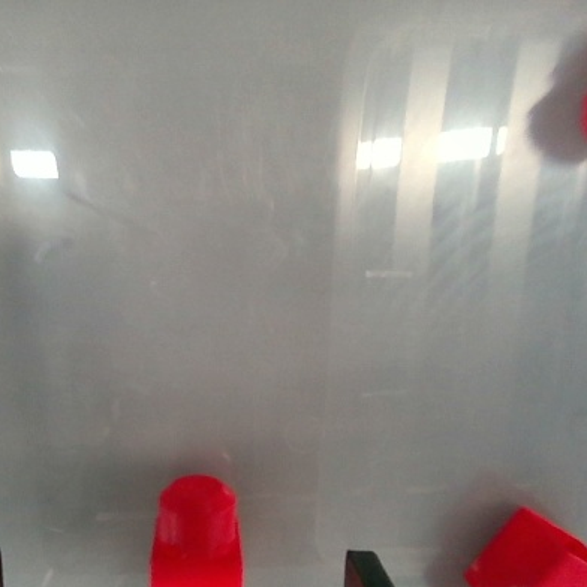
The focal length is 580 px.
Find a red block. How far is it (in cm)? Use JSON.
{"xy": [198, 566], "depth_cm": 19.1}
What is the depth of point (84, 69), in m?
0.181
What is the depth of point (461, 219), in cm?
19.4
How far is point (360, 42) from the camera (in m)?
0.179
